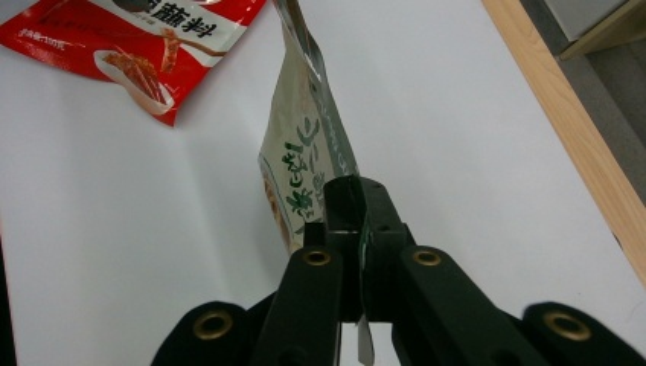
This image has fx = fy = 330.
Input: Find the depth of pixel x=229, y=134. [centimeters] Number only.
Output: 28
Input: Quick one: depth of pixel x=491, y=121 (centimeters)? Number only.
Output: 34
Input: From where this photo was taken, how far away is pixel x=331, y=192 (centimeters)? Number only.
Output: 10
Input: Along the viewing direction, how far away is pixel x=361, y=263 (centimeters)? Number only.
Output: 8
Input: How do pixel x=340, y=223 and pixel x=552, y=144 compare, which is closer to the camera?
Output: pixel x=340, y=223
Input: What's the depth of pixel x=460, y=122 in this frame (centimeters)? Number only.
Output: 33
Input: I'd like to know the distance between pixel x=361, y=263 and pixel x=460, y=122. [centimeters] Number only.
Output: 29
